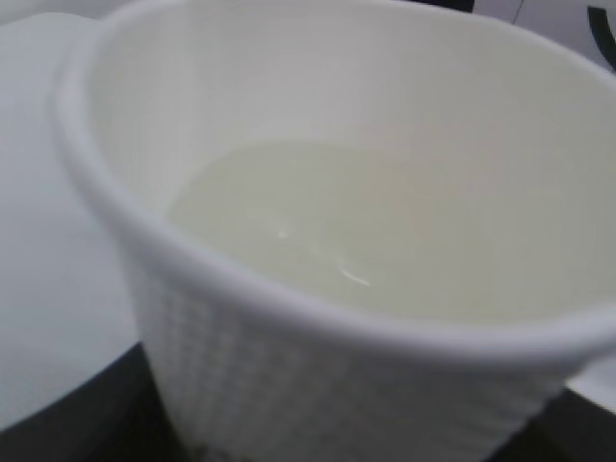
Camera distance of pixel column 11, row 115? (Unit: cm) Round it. 35 cm
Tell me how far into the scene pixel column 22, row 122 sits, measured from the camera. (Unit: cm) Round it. 35 cm
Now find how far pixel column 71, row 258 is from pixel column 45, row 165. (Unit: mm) 95 mm
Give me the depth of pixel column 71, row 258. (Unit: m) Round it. 0.25 m
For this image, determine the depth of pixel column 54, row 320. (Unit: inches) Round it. 9 in
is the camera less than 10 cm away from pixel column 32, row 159 no
